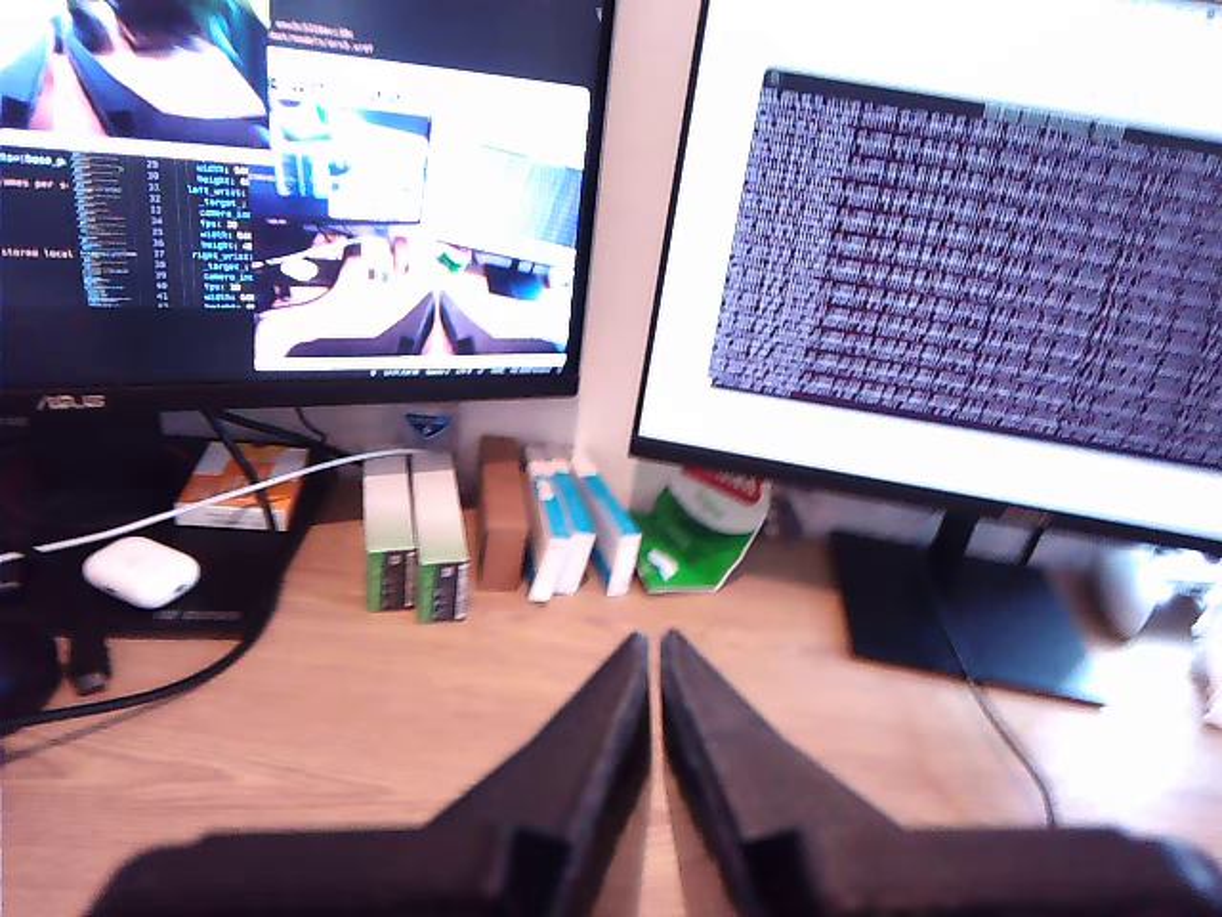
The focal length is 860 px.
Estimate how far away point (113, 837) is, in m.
0.410
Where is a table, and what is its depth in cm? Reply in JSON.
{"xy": [380, 707], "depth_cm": 51.0}
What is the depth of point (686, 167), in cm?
53.8
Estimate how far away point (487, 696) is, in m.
0.530
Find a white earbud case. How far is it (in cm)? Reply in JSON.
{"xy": [140, 568], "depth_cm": 54.3}
